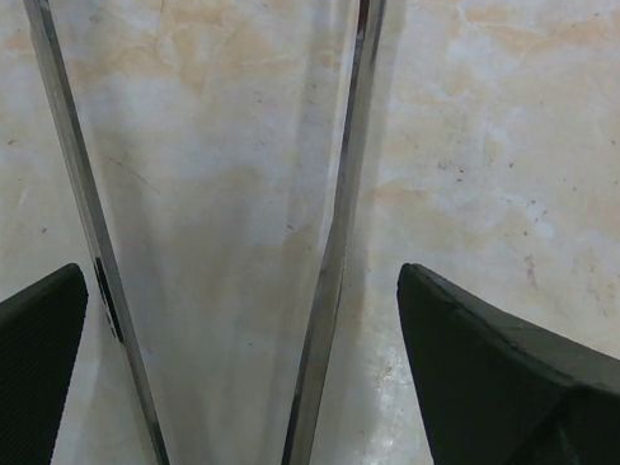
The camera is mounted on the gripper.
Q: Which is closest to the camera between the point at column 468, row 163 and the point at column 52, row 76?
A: the point at column 52, row 76
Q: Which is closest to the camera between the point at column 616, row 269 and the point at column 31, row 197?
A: the point at column 31, row 197
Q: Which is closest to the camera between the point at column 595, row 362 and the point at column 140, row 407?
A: the point at column 595, row 362
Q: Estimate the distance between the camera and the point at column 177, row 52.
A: 0.166m
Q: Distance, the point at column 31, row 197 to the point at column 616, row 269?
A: 0.188m
